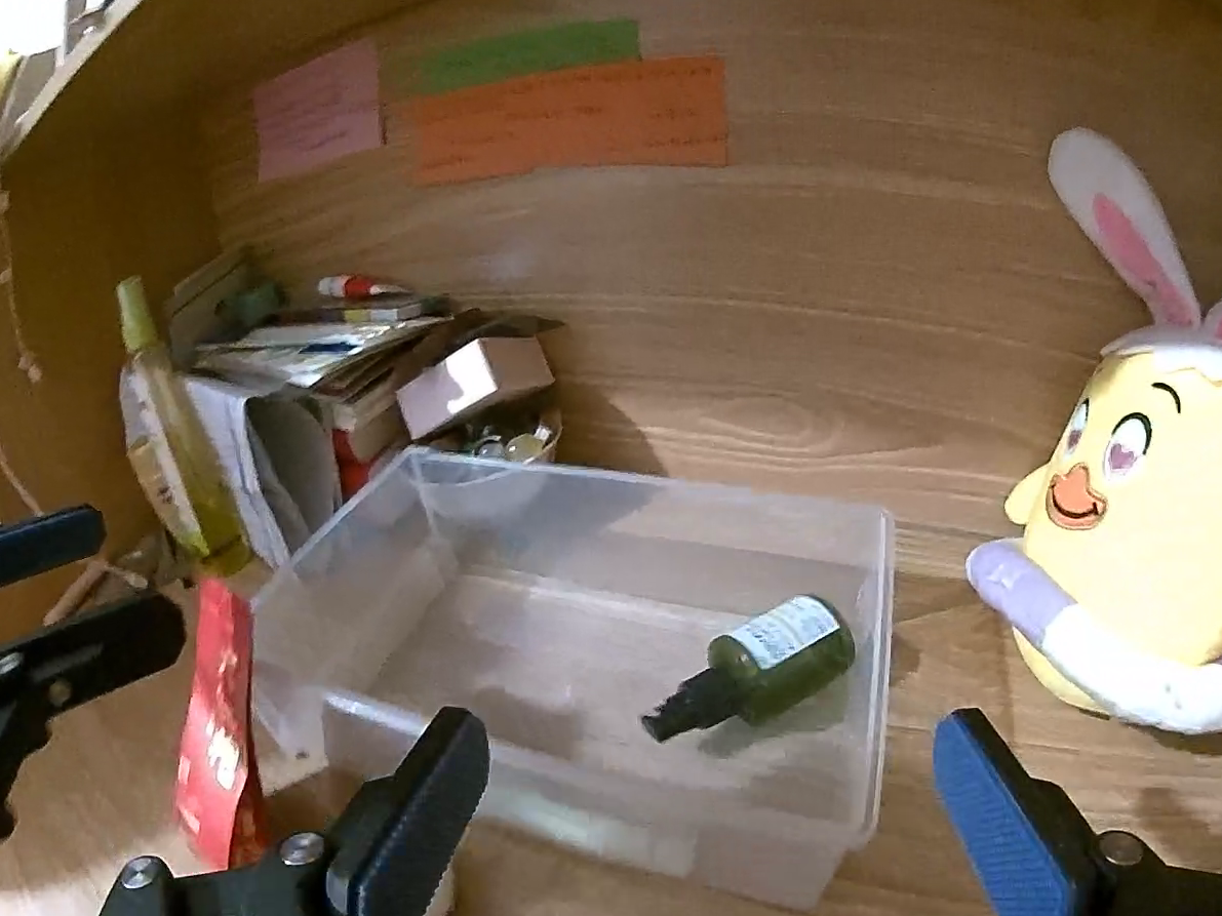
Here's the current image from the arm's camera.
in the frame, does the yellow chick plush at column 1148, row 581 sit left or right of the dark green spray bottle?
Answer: right
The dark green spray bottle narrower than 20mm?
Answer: no
